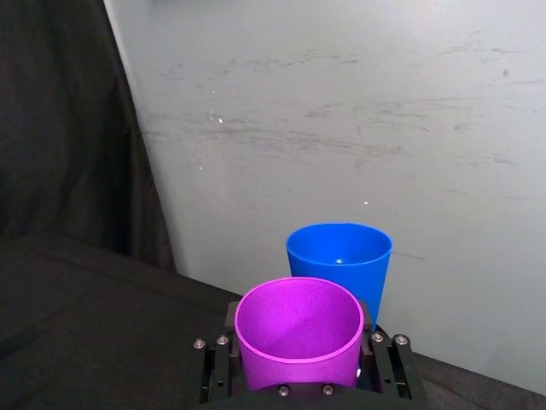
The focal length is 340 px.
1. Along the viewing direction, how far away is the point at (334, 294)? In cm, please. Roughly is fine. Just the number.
15
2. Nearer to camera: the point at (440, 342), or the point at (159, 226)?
point at (440, 342)
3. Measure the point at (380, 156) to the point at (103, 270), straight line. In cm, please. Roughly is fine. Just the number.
49
